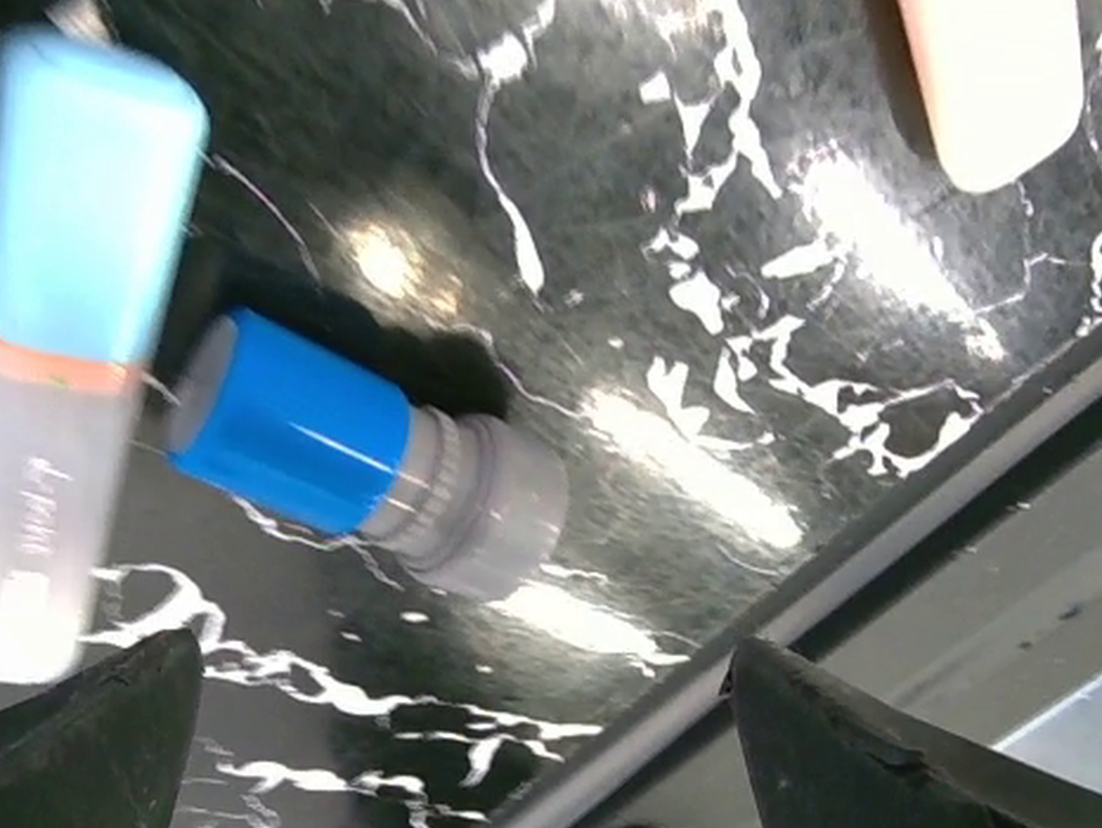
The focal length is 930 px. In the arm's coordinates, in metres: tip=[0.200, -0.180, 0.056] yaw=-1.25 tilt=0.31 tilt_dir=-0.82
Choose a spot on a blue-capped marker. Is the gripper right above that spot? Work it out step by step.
Blue-capped marker: pixel (93, 126)
Going straight down, the gripper lands at: (431, 543)
Error right in the picture ≈ -0.039 m
Error up in the picture ≈ 0.076 m
Picture right, in the arm's axes = (cos(yaw), sin(yaw)) = (cos(-1.25), sin(-1.25)) = (0.315, -0.949)
Picture up, in the arm's axes = (-sin(yaw), cos(yaw)) = (0.949, 0.315)
Move = error right · picture right + error up · picture up = -0.039 · (0.315, -0.949) + 0.076 · (0.949, 0.315) = (0.060, 0.061) m
New position = tip + move = (0.200, -0.180) + (0.060, 0.061) = (0.260, -0.119) m
Length of the move = √(0.060² + 0.061²) = 0.086 m
Lined up (within 0.02 m)? 0.086 ≥ 0.02, so no
